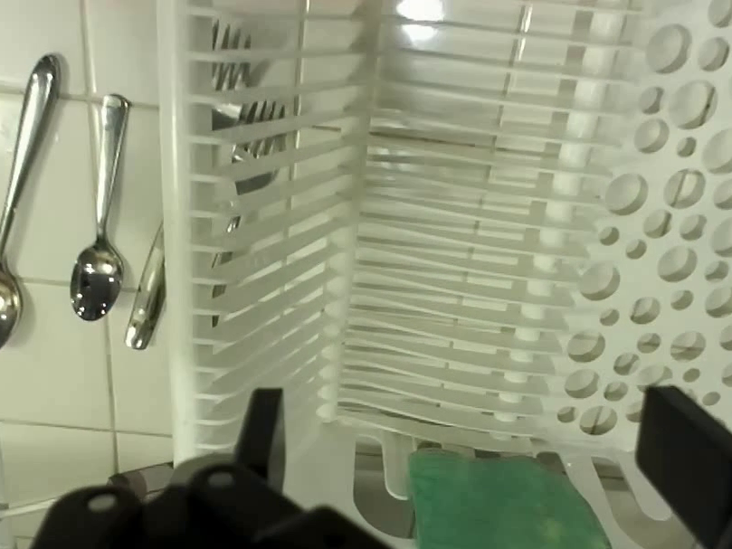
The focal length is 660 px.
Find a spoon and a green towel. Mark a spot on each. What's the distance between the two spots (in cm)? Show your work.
Spoon: at (98, 272), depth ≈ 39.0 cm
Green towel: at (500, 507), depth ≈ 37.7 cm
Offset across the image ≈ 26.9 cm
Depth offset = 39.0 - 37.7 = 1.3 cm
Total distance = √(offset across the image² + depth offset²) = √(26.9² + 1.3²) = 26.9 cm
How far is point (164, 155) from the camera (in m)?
0.261
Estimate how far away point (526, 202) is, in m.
0.382
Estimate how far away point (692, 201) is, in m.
0.375
